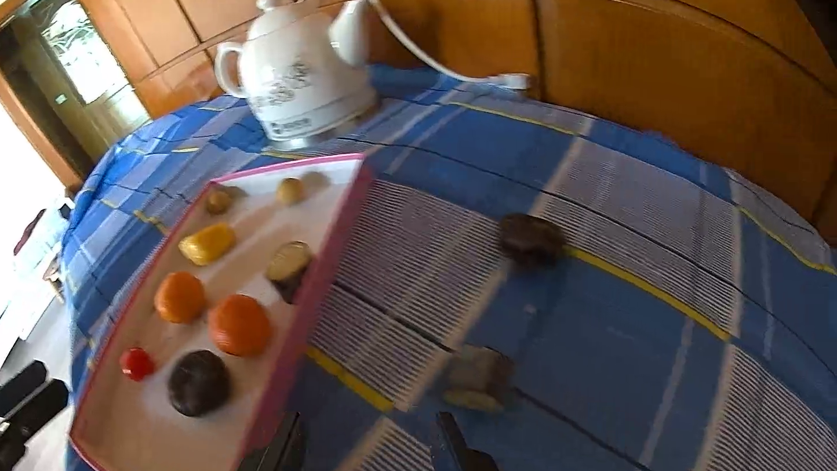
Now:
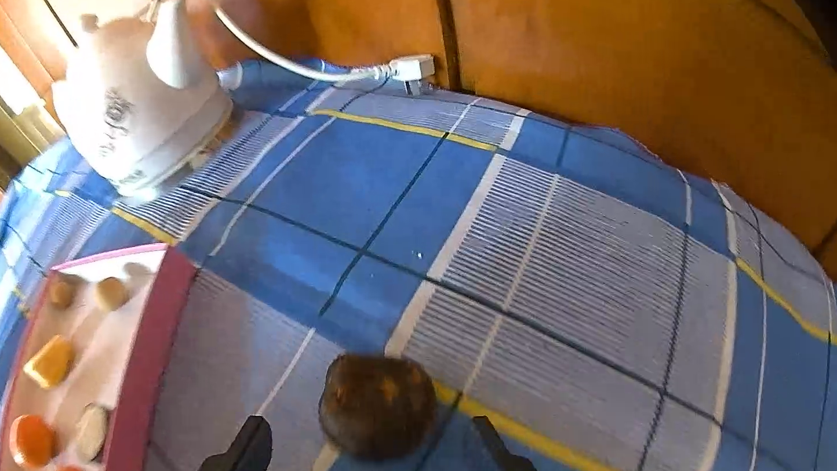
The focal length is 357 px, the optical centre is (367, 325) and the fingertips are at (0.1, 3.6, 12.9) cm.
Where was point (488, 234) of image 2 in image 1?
[578, 176]
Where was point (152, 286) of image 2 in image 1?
[354, 178]
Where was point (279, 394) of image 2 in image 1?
[457, 247]
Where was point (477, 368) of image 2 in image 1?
[585, 237]
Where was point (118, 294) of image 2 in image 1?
[296, 194]
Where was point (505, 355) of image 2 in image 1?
[601, 233]
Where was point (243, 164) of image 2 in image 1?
[396, 128]
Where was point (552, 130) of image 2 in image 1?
[614, 128]
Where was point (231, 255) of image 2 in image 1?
[407, 173]
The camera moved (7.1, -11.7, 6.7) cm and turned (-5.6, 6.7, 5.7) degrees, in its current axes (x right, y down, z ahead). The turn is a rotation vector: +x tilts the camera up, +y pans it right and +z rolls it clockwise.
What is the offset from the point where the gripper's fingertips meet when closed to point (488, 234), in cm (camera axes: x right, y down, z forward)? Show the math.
Match in image 1: (578, 176)
Lens distortion: too large to triangulate
Depth by eye ~ 18.2 cm
Right of the camera ~ 6.6 cm
Down from the camera ~ -5.0 cm
From the fingertips = (right, down, depth) - fingertips = (6.6, -5.0, 18.2) - (0.1, 3.6, 12.9) = (6.5, -8.6, 5.3) cm
If I closed now, would that point be between the fingertips? no
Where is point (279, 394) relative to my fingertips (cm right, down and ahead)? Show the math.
Match in image 1: (457, 247)
Lens distortion: small
Corrected for the turn = (457, 247) rotated by (5.6, -6.7, -5.7) degrees = (406, 205)
Shift in y = 205 - 394 = -189 px
Pixels from centre = 205 - 325 = -120 px
Depth = (focal length * move down - pixels from centre * move ahead) / shift = (357 * (-11.7) - (-120) * 6.7) / (-189) = (-4176.9 - (-804)) / (-189) = -3372.9 / (-189) = 17.8 cm
Right of the camera ~ -4.6 cm
Down from the camera ~ 3.6 cm
From the fingertips = (right, down, depth) - fingertips = (-4.6, 3.6, 17.8) - (0.1, 3.6, 12.9) = (-4.7, 0.0, 4.9) cm
If I closed now, would that point be between the fingertips? no
